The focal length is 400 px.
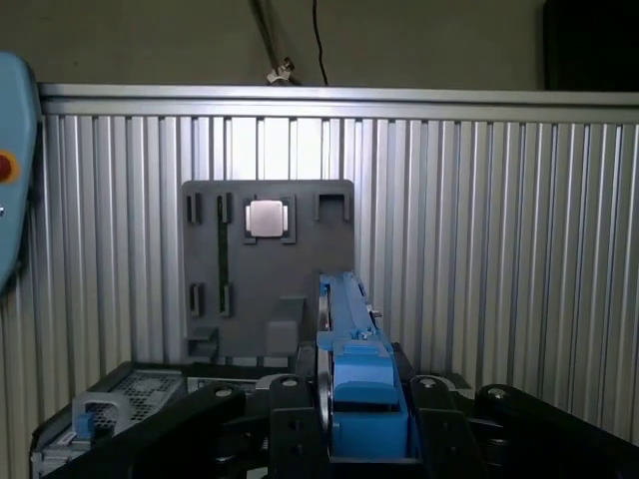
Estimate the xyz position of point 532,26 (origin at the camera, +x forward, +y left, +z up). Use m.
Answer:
(1.185, -0.645, 0.662)

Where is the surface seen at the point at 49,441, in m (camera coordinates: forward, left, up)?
(0.333, 0.232, -0.169)

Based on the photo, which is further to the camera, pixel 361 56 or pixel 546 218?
pixel 361 56

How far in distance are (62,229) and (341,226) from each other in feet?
1.120

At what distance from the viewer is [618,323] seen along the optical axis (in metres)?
0.488

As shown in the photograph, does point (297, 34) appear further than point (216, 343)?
Yes

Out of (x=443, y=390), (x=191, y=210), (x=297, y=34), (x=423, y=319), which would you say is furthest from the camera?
(x=297, y=34)

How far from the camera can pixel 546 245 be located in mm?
480

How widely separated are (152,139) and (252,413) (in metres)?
0.441

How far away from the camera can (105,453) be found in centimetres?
8.0

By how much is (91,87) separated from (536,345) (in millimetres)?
629

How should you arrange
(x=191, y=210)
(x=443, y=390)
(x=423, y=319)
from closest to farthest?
(x=443, y=390)
(x=191, y=210)
(x=423, y=319)

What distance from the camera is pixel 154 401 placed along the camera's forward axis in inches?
16.24

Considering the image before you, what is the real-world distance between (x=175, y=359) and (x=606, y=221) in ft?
1.837

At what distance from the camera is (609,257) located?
0.482m

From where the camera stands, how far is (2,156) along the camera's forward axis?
0.427 meters

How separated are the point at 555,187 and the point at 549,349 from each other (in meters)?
0.202

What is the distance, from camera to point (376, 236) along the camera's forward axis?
47.7 cm

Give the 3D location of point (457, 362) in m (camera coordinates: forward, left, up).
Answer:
(0.490, -0.171, -0.148)

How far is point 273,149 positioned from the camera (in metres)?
0.470

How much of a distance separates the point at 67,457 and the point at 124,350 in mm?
172

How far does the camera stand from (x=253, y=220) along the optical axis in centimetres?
45.8

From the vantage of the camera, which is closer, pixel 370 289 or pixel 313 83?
pixel 370 289
